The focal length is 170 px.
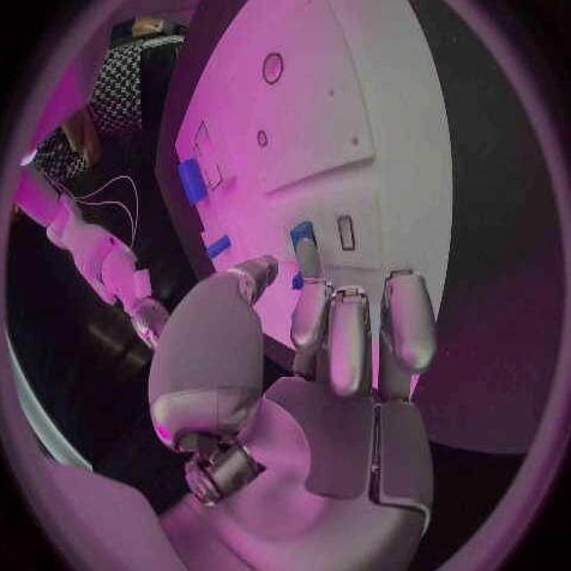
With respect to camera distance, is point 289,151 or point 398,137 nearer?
point 398,137

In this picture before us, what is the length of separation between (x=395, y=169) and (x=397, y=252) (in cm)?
4.8

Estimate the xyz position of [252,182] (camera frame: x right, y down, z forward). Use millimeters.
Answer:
(-36, -89, 161)

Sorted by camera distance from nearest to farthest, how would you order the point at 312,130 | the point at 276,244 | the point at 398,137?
the point at 398,137 < the point at 312,130 < the point at 276,244

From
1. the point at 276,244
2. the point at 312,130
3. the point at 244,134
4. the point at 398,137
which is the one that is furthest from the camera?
the point at 276,244

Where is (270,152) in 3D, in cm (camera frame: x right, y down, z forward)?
(-1.3, -9.4, 12.5)

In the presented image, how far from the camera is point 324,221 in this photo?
128 millimetres

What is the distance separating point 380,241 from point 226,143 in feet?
0.596

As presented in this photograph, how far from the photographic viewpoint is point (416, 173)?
0.071 m

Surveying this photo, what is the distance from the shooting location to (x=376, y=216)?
0.100 m

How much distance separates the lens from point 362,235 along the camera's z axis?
11.2cm

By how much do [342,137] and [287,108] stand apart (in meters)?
0.048

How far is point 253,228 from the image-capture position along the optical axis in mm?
199

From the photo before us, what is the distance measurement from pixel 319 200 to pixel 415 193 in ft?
0.237

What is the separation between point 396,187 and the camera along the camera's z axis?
8.3cm

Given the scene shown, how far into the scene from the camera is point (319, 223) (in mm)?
132

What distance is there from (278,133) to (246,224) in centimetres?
11.1

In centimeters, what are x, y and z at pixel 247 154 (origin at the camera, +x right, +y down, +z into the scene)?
(-3.9, -10.7, 14.3)

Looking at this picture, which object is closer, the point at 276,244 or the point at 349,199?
the point at 349,199

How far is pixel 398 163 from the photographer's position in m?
0.075

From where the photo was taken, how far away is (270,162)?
13.0cm

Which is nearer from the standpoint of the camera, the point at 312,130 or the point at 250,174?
the point at 312,130

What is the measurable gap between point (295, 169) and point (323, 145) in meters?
0.029
